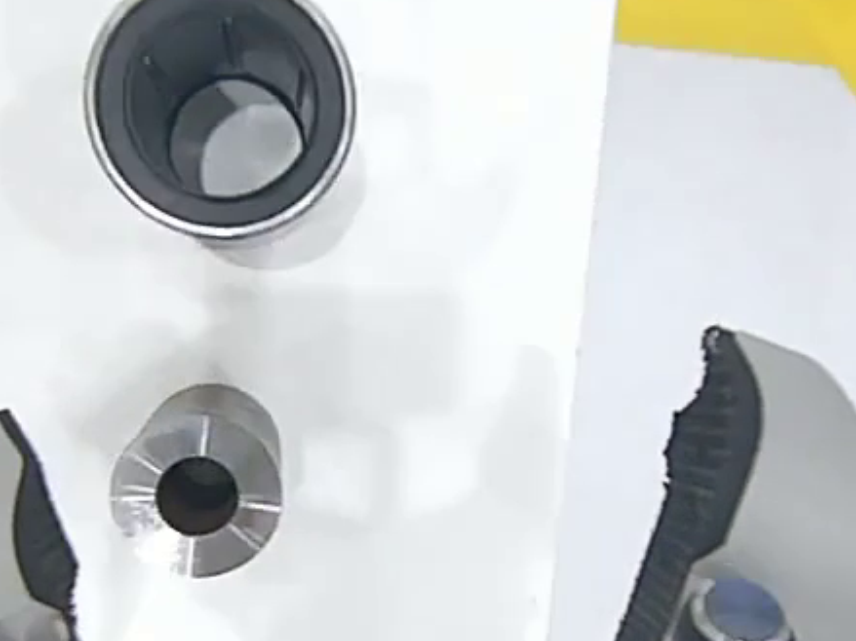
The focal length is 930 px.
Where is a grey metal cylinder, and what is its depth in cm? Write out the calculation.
Location: (195, 491)
Edges: (138, 433), (272, 535)
Apparent size = sqrt((272 - 138)**2 + (535 - 433)**2) = 168 px
Physical size ~ 3.8 cm
Distance = focal length * physical size / apparent size = 930 * 3.8 / 168 = 21.0 cm
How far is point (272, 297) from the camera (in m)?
0.252
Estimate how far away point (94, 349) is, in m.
0.250
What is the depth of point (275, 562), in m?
0.263
